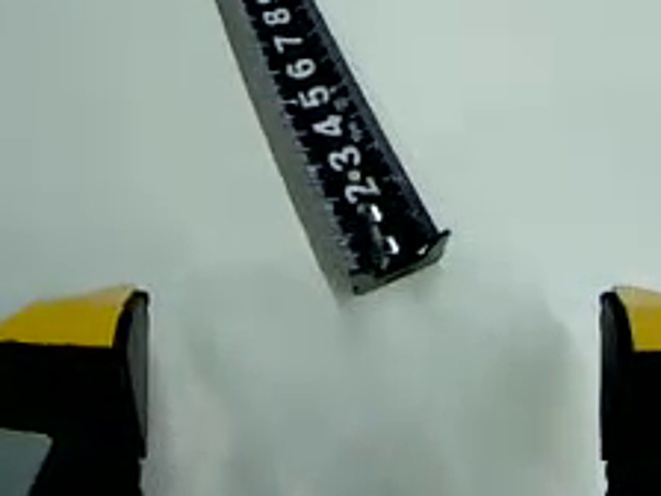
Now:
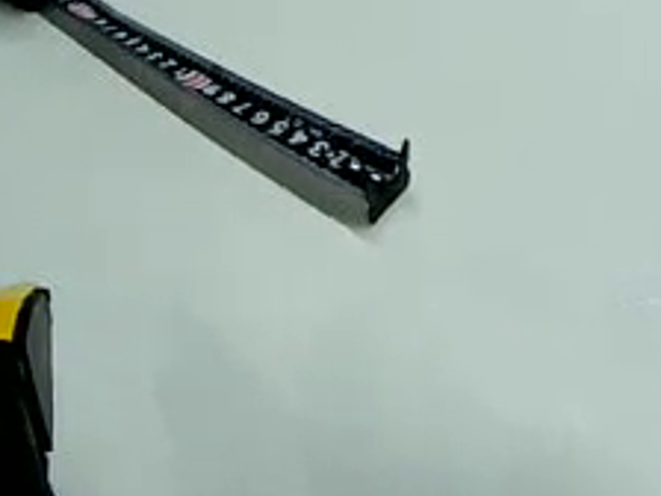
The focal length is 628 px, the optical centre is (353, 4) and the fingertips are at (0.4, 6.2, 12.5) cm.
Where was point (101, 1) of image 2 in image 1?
out of view
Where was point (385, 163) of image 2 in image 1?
[416, 231]
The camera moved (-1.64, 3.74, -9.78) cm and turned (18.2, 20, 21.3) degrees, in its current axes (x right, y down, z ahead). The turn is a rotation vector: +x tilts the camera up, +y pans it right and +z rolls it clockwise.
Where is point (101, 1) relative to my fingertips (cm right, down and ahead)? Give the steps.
In image 1: out of view, so can't triangulate
Estimated depth ≈ 32.6 cm
Right of the camera ≈ -13.8 cm
Down from the camera ≈ -0.2 cm
From the fingertips = (right, down, depth) - fingertips = (-13.8, -0.2, 32.6) - (0.4, 6.2, 12.5) = (-14.2, -6.4, 20.1) cm
Would the fingertips close on that exact spot? no
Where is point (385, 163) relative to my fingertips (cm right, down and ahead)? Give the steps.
In image 1: (416, 231)
Lens distortion: small
With the camera's turn undone = (416, 231) rotated by (-18.2, -20, -21.3) degrees = (325, 488)
Parallax in y = 488 - 163 = 325 px
Pixels from centre = 488 - 4 = 484 px
Depth = (focal length · move down - pixels from centre · move ahead) / parallax = (628 · 3.74 - 484 · (-9.78)) / 325 = (2348.72 - (-4733.52)) / 325 = 7082.24 / 325 = 21.8 cm
Right of the camera ≈ 1.1 cm
Down from the camera ≈ 5.7 cm
From the fingertips = (right, down, depth) - fingertips = (1.1, 5.7, 21.8) - (0.4, 6.2, 12.5) = (0.7, -0.5, 9.3) cm
Would the fingertips close on that exact spot? no
